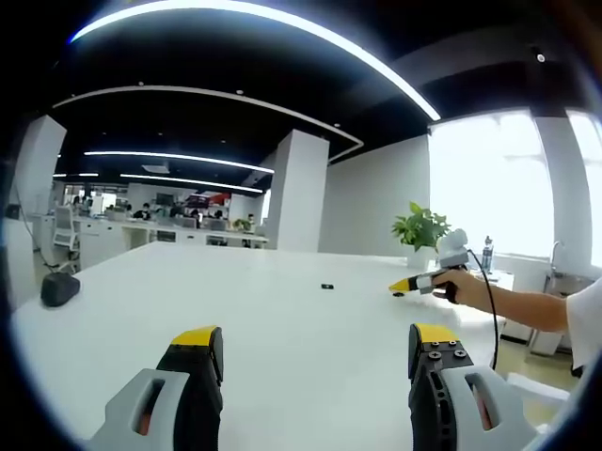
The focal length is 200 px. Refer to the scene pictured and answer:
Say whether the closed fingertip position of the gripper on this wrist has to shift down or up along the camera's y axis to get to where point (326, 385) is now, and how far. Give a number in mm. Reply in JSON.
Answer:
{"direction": "down", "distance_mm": 81}

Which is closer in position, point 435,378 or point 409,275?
point 435,378

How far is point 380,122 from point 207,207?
4.499 meters

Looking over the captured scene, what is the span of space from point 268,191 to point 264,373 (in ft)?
16.600

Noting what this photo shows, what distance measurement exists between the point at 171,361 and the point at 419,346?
0.120 m

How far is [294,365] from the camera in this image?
168 millimetres

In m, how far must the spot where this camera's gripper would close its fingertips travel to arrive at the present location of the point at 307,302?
0.249

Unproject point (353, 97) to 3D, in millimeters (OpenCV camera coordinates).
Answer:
(566, -1822, 2094)

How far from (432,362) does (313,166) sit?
3.270 meters

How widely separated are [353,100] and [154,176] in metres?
5.786

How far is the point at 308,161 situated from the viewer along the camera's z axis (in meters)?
3.061

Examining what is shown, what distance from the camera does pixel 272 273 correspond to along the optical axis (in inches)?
22.46

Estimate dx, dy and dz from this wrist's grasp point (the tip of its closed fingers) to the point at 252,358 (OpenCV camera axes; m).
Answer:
(-0.055, 0.073, 0.044)

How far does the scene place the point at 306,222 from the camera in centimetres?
316.2

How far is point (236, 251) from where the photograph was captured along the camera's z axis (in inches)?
36.69

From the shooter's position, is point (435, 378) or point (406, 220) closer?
point (435, 378)

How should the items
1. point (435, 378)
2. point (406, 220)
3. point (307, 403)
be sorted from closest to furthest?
point (435, 378) → point (307, 403) → point (406, 220)

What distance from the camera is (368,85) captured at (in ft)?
5.985

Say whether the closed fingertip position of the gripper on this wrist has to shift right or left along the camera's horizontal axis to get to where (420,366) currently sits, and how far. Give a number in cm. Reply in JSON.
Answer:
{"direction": "right", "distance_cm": 5.1}

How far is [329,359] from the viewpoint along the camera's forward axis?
0.600 ft

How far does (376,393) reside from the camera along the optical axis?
0.415 feet

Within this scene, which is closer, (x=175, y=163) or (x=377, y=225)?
(x=377, y=225)

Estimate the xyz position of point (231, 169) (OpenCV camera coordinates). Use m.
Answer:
(-2.083, -1.793, 4.828)

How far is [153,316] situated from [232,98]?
2961 millimetres

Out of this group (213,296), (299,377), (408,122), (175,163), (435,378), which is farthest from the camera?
(175,163)

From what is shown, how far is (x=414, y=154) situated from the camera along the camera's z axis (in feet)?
7.948

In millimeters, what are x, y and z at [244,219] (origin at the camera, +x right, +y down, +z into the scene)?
(-1832, -481, 5337)
